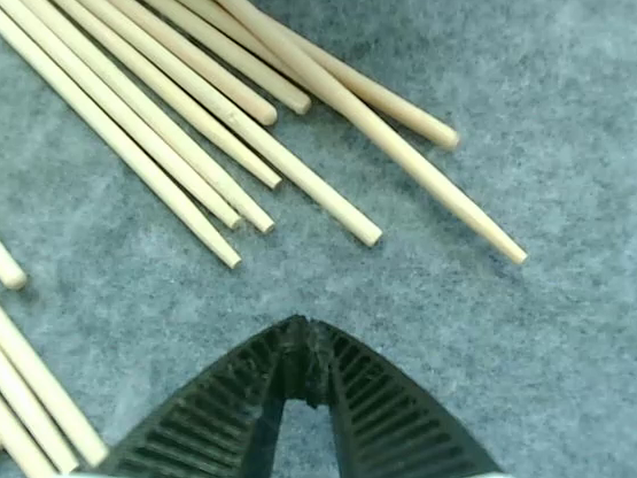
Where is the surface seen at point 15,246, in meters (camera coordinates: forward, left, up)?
(0.154, 0.087, -0.002)

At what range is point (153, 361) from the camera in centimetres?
14.4

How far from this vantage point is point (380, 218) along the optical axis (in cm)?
14.3

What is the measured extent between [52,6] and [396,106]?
0.364 feet

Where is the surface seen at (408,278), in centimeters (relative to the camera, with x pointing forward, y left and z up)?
(13.9, -2.4, -1.1)

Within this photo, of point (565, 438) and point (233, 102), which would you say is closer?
point (565, 438)

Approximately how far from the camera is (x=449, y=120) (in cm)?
14.4

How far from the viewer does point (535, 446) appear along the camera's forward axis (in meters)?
0.13

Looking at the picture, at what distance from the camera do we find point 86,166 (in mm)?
155

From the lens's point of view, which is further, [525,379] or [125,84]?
[125,84]

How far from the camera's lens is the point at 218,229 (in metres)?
0.15

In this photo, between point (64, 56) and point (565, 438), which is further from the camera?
point (64, 56)

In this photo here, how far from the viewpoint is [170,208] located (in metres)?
0.15

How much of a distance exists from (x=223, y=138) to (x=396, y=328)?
0.07 m

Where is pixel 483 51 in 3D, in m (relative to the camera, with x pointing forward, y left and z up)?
(0.146, -0.047, 0.054)

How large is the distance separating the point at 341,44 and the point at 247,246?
0.07 meters

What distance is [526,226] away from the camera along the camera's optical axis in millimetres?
138

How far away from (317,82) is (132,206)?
6.4cm

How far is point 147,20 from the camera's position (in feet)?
0.51

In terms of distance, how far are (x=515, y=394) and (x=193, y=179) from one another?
0.341 ft

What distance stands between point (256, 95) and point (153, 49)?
0.04 m
